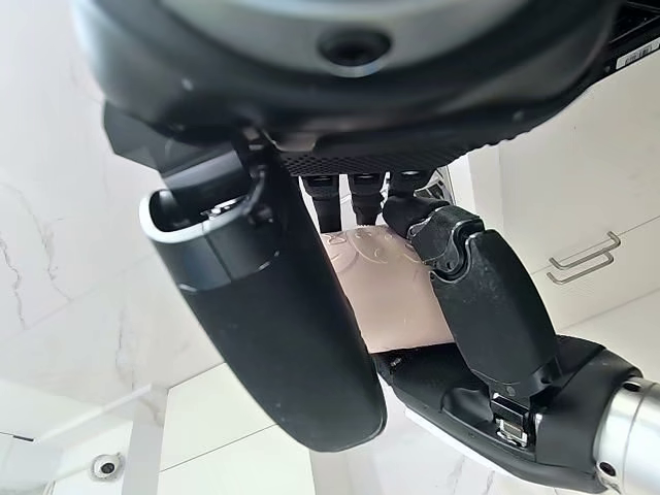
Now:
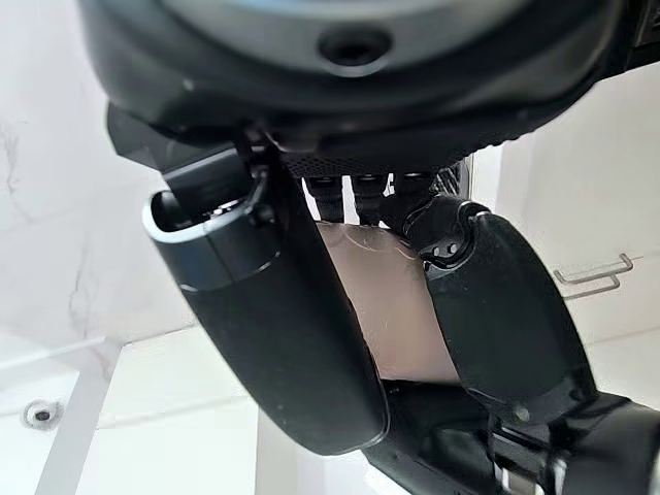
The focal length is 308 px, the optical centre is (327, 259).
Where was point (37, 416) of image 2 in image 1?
[103, 469]
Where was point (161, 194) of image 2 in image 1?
on the gripper
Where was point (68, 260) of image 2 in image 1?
[109, 324]
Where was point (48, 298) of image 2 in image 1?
[96, 360]
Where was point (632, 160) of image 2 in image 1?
[591, 160]
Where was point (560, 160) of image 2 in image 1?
[525, 175]
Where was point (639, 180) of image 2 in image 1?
[603, 174]
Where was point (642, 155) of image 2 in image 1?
[599, 154]
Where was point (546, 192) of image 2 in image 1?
[520, 201]
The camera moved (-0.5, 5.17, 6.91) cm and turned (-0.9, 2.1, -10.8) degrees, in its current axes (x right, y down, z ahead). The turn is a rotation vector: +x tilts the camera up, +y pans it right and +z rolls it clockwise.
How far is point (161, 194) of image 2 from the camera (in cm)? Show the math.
Match in image 1: it moves with the camera, so can't triangulate
Estimated depth ~ 5.8 cm
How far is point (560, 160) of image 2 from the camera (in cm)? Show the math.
Match in image 1: (525, 175)
Lens distortion: small
With the camera's turn undone = (525, 175) rotated by (0.9, -2.1, 10.8) degrees = (522, 209)
Parallax in y = 209 - 160 = 49 px
Pixels from centre = 209 - 259 = -50 px
Depth = (focal length * move down - pixels from centre * move ahead) / parallax = (308 * 5.17 - (-50) * 6.91) / 49 = (1592.36 - (-345.5)) / 49 = 1937.86 / 49 = 39.5 cm
